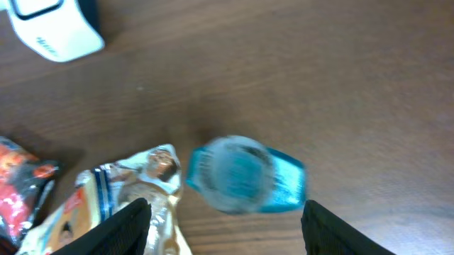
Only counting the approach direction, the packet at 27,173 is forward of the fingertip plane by 15.7cm.
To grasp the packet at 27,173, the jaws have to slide left.
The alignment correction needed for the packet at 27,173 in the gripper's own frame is 24.3cm to the left and 9.6cm down.
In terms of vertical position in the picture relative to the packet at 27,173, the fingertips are further down.
